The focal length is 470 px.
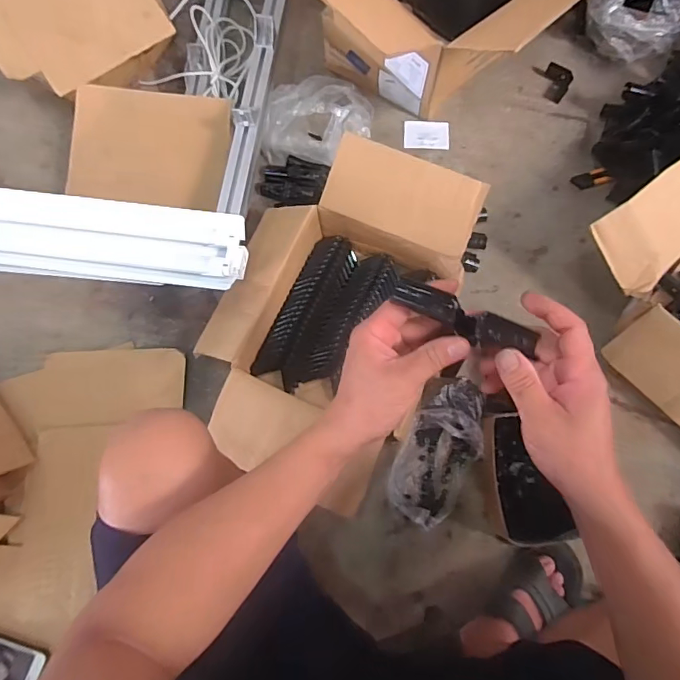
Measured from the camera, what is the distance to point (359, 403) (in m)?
0.397

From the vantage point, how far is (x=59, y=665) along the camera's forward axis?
1.153ft

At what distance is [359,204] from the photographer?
802 mm

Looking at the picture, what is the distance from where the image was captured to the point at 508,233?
929 mm

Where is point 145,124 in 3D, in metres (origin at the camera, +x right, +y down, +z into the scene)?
(-0.368, -0.413, 0.900)

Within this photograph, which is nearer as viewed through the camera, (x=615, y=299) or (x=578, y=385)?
(x=578, y=385)

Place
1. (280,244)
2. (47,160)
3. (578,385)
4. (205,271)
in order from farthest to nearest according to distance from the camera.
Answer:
(47,160), (280,244), (205,271), (578,385)

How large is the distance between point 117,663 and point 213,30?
113.2cm

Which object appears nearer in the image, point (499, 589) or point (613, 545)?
point (613, 545)

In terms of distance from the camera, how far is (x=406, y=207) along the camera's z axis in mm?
789

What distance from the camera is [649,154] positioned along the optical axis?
894 mm

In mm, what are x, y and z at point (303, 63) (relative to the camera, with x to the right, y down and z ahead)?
(-80, -622, 1029)

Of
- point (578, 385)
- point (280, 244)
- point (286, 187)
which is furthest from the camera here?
point (286, 187)

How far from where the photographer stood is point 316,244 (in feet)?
2.979

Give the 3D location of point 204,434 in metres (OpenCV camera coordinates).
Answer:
(-0.132, 0.092, 0.482)

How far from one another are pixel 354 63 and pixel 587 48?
21.69 inches

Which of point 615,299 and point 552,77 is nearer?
point 615,299

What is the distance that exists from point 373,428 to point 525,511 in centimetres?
54.3

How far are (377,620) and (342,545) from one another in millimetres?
123

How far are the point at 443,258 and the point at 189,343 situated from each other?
496 mm

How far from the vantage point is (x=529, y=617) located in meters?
0.735

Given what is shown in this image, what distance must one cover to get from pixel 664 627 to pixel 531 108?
978 millimetres

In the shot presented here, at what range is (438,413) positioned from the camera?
0.822 m
